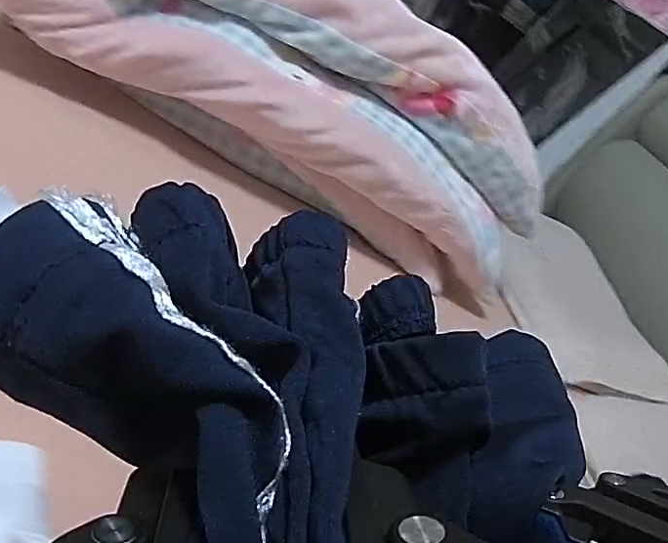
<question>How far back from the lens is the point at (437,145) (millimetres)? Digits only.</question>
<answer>837</answer>
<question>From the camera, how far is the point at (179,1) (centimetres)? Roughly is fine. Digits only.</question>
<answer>72</answer>
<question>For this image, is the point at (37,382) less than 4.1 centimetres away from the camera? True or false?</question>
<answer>False</answer>
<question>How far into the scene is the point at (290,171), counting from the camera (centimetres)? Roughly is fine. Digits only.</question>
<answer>84</answer>
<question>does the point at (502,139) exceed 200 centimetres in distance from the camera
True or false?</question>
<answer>False</answer>
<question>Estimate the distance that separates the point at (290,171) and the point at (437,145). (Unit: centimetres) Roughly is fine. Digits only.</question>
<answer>21</answer>
